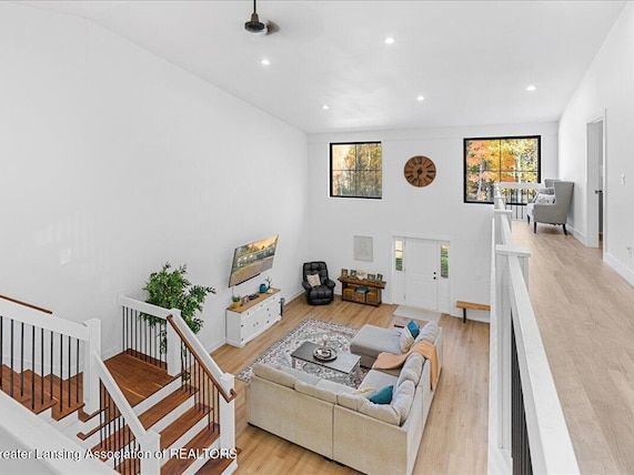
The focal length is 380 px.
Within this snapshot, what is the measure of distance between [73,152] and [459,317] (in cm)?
824

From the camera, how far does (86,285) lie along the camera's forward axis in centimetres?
475

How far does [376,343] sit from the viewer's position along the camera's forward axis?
6.74 meters

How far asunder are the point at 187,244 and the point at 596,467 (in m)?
5.90

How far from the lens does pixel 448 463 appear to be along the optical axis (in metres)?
4.51

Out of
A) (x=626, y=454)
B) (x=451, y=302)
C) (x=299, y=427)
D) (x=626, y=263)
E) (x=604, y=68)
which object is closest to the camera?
(x=626, y=454)

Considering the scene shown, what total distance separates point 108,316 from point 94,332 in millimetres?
1397

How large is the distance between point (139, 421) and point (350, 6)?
16.0 feet

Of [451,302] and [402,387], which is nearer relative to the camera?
[402,387]

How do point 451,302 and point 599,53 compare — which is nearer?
point 599,53

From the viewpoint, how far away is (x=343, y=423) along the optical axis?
4.45 metres

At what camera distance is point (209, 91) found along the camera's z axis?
6532 mm

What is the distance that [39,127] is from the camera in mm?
4179

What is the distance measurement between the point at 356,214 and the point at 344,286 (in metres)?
1.96

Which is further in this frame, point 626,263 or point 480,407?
point 480,407

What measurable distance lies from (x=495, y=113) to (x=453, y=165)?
5.34 feet

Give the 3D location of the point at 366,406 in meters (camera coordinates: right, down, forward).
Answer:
(0.57, 1.95, 4.36)

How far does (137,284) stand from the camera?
543cm

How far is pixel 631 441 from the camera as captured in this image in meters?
1.44

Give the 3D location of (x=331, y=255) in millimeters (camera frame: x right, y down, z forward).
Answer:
(388, 502, 10326)

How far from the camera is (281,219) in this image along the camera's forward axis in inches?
357

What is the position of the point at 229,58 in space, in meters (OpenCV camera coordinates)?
(-1.27, -2.58, 5.41)

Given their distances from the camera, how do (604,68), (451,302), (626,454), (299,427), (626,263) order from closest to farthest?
(626,454) < (626,263) < (604,68) < (299,427) < (451,302)
